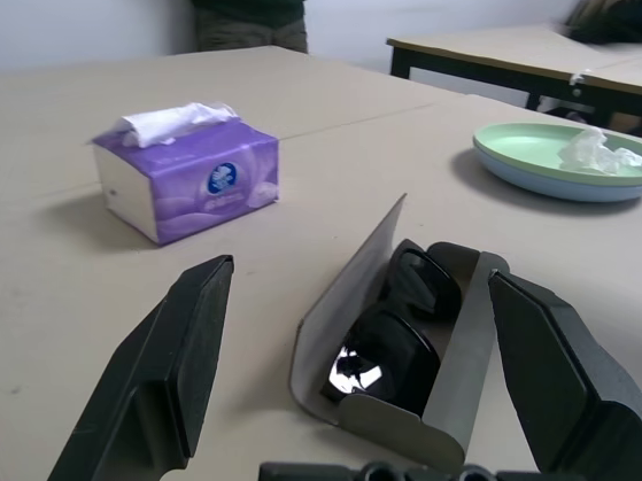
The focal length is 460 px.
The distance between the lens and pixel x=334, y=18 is 1602 mm.
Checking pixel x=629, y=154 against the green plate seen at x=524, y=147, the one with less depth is pixel x=629, y=154.
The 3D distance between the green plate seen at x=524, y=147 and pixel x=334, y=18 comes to 1268 mm.
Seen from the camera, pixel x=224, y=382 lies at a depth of 234 mm.
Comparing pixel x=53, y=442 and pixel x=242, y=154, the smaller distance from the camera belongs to pixel x=53, y=442.
